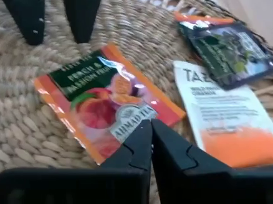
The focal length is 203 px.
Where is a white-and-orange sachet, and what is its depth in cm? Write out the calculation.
Position in the image: (232, 123)
Endpoints: (192, 64), (254, 164)
Apparent span = √((254 - 192)² + (164 - 64)²) = 118 px
Real span ≈ 8.3 cm
Distance = focal length × real span / apparent span = 203 × 8.3 / 118 = 14.3 cm
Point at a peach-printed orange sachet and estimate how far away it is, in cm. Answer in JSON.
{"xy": [107, 101], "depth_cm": 12.7}
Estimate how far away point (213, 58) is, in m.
0.165
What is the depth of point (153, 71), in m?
0.155
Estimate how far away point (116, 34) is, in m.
0.173
